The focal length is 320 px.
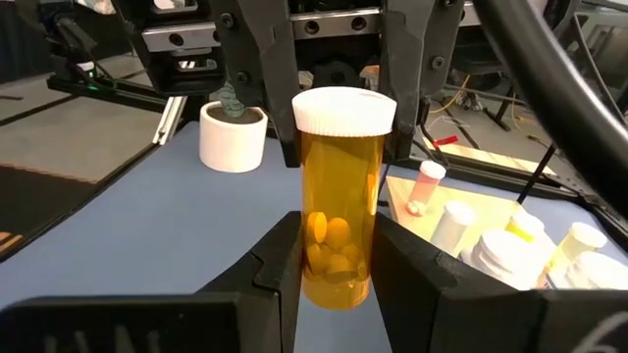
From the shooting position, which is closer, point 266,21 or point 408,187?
point 266,21

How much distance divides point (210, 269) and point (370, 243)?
0.820ft

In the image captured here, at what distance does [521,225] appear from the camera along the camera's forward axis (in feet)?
0.92

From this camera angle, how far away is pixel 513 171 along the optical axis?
2.035ft

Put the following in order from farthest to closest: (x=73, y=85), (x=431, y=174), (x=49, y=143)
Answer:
(x=49, y=143) → (x=73, y=85) → (x=431, y=174)

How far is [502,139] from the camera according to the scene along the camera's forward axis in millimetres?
3503

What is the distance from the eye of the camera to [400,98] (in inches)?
4.33

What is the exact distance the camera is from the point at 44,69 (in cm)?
267.5

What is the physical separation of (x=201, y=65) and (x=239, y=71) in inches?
1.49

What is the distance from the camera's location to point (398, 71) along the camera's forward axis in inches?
4.23

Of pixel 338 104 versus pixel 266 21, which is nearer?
pixel 338 104

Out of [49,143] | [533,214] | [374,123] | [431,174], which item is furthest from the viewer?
[49,143]

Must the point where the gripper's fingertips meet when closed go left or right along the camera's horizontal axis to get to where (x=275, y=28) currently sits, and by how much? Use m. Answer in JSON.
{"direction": "left", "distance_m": 0.023}

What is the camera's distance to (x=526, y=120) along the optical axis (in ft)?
13.00

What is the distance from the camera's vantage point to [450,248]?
0.29 meters

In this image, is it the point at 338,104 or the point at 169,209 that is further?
the point at 169,209

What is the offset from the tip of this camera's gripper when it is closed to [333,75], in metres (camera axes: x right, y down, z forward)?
(0.000, -0.065, 0.043)

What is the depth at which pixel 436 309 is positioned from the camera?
6.1 centimetres

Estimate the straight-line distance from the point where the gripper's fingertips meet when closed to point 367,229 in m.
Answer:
0.02

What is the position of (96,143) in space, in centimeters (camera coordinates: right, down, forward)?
(-133.7, -18.9, 197.3)

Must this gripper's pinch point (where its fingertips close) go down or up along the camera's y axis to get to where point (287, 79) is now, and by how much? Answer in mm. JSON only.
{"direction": "up", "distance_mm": 48}

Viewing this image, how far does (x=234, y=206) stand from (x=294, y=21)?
296mm

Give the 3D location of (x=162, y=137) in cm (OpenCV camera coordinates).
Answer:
(-23.2, -5.6, 49.6)

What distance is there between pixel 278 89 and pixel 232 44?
1.71 inches

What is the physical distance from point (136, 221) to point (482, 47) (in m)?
0.35

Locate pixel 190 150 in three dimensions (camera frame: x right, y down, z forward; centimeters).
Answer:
(-18.5, -3.6, 49.1)

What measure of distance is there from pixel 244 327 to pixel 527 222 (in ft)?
1.05
